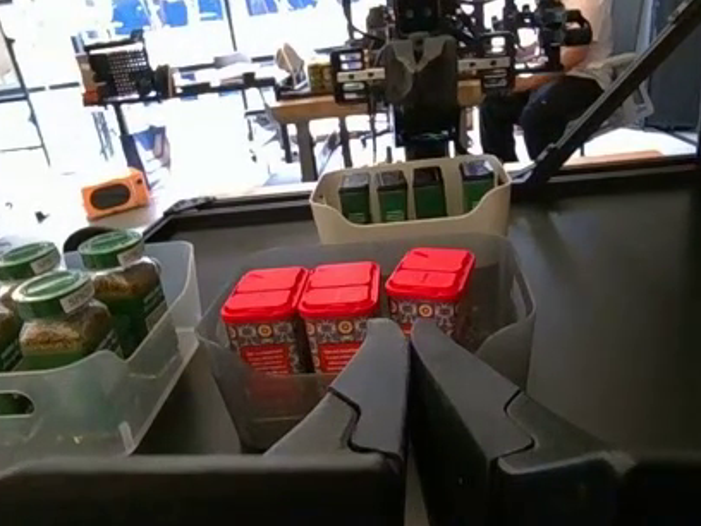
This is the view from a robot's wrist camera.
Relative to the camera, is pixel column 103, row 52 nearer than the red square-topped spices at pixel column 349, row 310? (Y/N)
N
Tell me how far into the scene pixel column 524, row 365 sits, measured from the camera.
0.31 meters
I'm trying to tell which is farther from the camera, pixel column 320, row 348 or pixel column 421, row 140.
pixel column 421, row 140
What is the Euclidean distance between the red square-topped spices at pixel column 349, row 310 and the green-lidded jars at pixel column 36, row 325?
0.19 meters
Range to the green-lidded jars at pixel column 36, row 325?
0.33 meters
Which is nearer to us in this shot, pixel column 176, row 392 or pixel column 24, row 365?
pixel column 24, row 365
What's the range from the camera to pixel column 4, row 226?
3.65 meters
